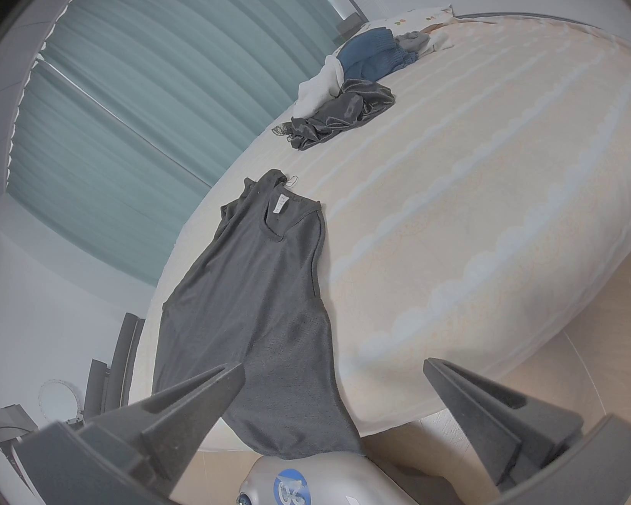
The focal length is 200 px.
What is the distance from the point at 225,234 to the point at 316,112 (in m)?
0.326

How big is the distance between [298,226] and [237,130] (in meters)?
1.582

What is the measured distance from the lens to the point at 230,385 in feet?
0.253

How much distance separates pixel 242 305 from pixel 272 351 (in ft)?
0.317

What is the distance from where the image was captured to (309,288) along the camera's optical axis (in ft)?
0.592

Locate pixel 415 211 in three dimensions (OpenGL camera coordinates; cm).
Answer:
(8.1, 3.4, -15.0)

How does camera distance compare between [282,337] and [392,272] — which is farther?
[282,337]

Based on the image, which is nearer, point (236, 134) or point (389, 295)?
point (389, 295)

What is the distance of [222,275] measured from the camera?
33.5 cm

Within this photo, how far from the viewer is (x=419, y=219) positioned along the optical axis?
145 mm

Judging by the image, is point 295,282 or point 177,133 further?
point 177,133

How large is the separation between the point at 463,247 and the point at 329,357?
4.74 inches

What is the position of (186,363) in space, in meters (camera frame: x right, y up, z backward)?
(-0.228, -0.189, -0.284)

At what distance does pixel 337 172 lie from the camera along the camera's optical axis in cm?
26.7

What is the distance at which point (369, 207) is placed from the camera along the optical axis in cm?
19.0

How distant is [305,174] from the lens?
332mm

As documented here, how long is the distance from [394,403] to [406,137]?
26.9 centimetres

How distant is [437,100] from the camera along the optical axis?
207 mm

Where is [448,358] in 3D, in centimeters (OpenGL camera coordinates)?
(7.9, -6.3, -9.5)

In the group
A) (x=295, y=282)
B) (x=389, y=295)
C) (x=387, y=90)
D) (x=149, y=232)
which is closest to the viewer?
(x=389, y=295)

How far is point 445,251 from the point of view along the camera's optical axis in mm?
118

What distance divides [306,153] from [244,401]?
41.6cm

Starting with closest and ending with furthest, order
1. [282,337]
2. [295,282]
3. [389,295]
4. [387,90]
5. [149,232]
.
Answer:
[389,295], [282,337], [295,282], [387,90], [149,232]
